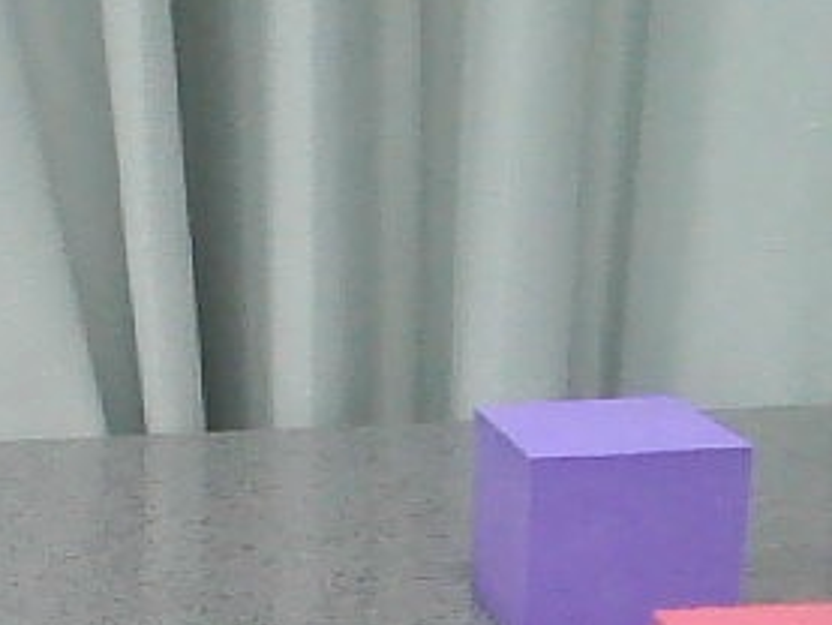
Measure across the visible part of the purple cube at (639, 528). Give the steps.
Actual span ≈ 7.8 cm
Endpoints: (476, 528), (746, 528)
Apparent span = 746 − 476 = 270 px
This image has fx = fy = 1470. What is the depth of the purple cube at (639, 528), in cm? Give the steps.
Depth = focal length × actual span / apparent span = 1470 × 7.8 / 270 = 42.5 cm
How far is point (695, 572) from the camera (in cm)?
40.2
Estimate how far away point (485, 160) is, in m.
0.640
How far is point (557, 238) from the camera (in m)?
0.649
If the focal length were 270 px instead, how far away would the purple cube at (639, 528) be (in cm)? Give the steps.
Depth = focal length × actual span / apparent span = 270 × 7.8 / 270 = 7.8 cm
